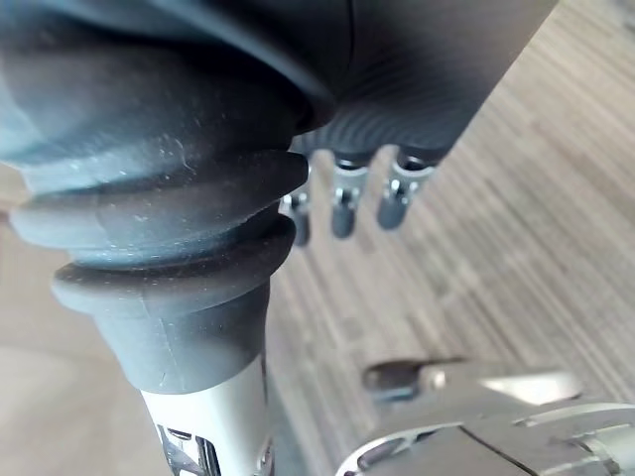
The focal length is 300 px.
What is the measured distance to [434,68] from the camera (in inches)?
2.93

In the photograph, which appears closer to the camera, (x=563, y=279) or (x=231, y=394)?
(x=231, y=394)

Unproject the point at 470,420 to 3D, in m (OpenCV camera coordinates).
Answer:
(0.089, 0.094, 0.166)

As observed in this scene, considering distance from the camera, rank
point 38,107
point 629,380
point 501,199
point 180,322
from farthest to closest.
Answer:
point 501,199 > point 629,380 > point 180,322 > point 38,107

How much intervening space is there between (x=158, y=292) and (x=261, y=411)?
0.056 m

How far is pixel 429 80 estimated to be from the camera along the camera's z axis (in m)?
0.078

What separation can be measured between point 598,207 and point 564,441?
529 millimetres

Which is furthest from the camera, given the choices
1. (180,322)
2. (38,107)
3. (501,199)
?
(501,199)

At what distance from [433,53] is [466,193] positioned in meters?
0.572

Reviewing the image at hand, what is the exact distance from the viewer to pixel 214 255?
6.3 centimetres

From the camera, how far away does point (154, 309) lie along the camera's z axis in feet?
0.200

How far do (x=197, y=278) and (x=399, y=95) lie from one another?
0.069 m

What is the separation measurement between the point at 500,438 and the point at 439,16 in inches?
6.81

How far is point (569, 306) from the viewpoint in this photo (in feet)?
1.528

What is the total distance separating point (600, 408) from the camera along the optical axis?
152 mm

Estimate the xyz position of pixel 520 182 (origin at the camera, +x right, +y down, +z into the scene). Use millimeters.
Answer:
(380, -122, 541)

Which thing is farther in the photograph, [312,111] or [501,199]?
[501,199]

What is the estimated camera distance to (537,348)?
1.532ft

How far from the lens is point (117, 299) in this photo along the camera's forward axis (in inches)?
2.30

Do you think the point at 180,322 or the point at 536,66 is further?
the point at 536,66

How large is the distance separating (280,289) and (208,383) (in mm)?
595

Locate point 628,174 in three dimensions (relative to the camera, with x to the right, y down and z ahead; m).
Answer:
(0.525, -0.126, 0.483)

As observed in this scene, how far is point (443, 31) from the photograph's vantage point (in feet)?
0.211
